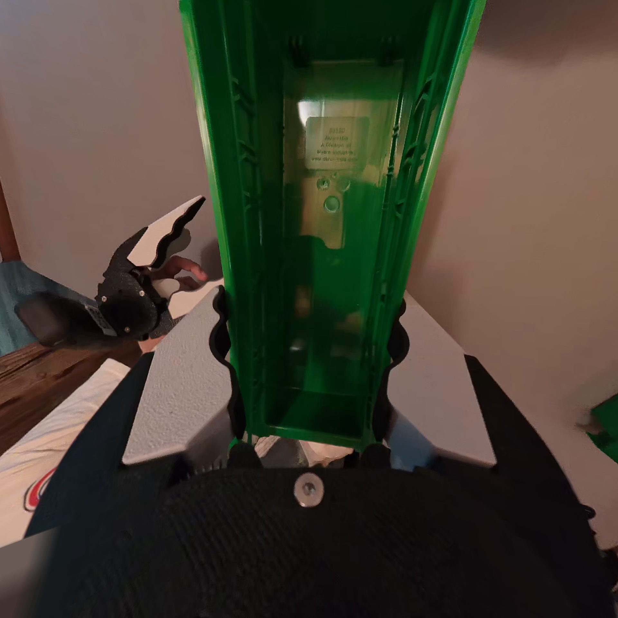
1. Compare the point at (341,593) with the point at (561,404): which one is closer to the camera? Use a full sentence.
For the point at (341,593) versus the point at (561,404), closer to the camera is the point at (341,593).
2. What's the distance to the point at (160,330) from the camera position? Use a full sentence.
From where the picture was taken, the point at (160,330) is about 0.280m away.
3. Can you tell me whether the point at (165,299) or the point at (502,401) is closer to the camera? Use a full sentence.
Of the point at (165,299) and the point at (502,401), the shallower in depth is the point at (502,401).
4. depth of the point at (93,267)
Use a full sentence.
The range from the camera to the point at (93,267) is 0.511m.
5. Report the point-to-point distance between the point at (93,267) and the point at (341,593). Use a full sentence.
The point at (341,593) lies at a distance from the point at (93,267) of about 0.650m.
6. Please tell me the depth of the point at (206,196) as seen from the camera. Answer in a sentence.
The distance from the camera to the point at (206,196) comes out to 0.378m.
